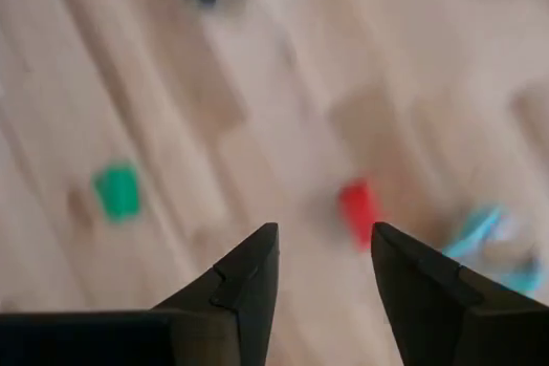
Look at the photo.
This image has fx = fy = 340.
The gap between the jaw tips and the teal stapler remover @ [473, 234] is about 11.8cm.
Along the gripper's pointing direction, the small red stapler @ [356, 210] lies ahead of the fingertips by 7.9cm.
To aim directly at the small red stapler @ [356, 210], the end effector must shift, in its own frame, down.
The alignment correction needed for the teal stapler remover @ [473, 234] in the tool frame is 8.7cm right and 4.0cm down.
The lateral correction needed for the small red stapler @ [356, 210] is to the right.
